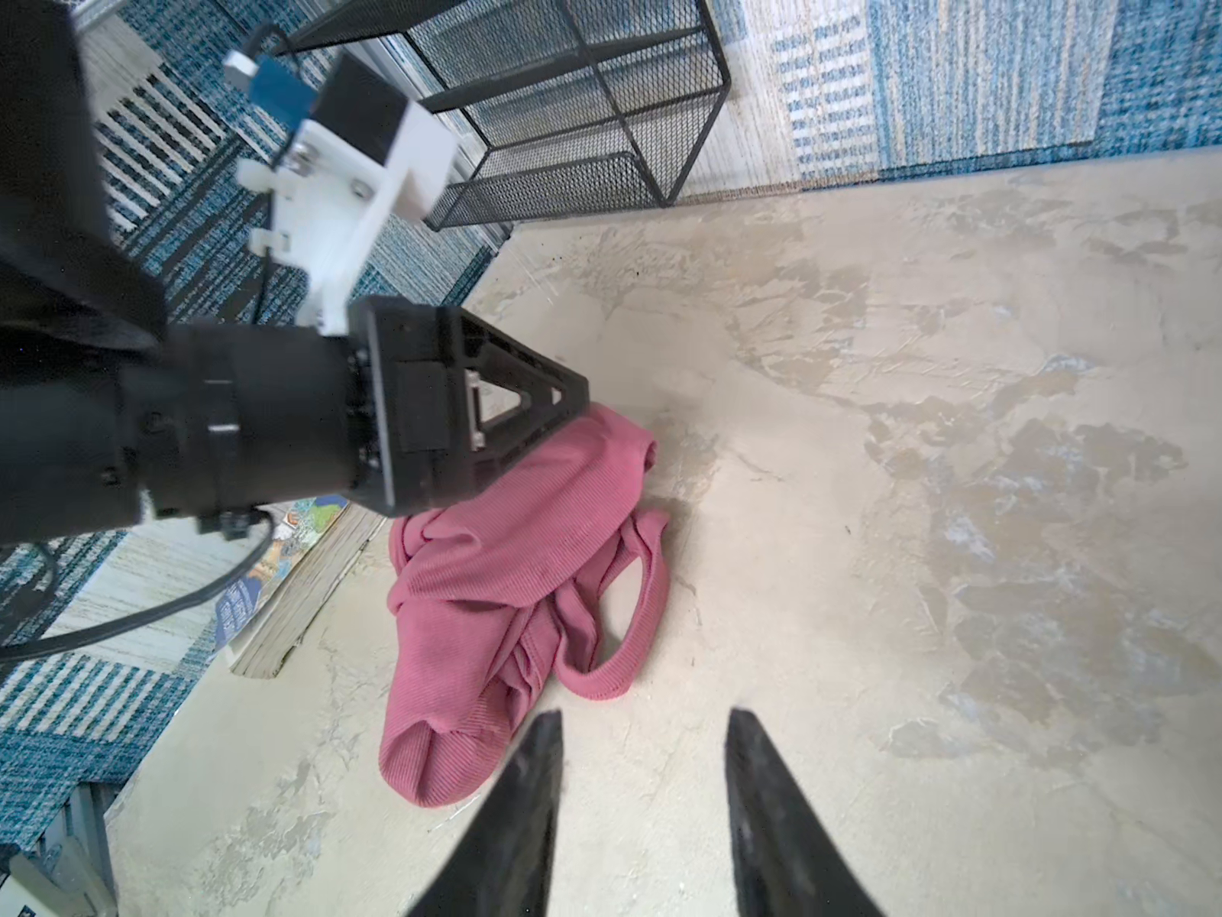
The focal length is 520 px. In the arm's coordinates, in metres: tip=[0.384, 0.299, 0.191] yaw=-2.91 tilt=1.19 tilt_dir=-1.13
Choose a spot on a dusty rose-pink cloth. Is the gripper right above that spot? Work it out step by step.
Dusty rose-pink cloth: pixel (507, 565)
Going straight down, the gripper lands at: (832, 821)
Gap right in the picture ≈ -0.130 m
Gap up in the picture ≈ 0.109 m
Picture right, in the arm's axes = (cos(yaw), sin(yaw)) = (cos(-2.91), sin(-2.91)) = (-0.973, -0.230)
Picture up, in the arm's axes = (-sin(yaw), cos(yaw)) = (0.230, -0.973)
Move = gap right × picture right + gap up × picture up = -0.130 × (-0.973, -0.230) + 0.109 × (0.230, -0.973) = (0.152, -0.076) m
Target = tip + move = (0.384, 0.299) + (0.152, -0.076) = (0.536, 0.223) m
Distance to move = √(0.152² + (-0.076)²) = 0.170 m
Lined up (within 0.02 m)? 0.170 ≥ 0.02, so no
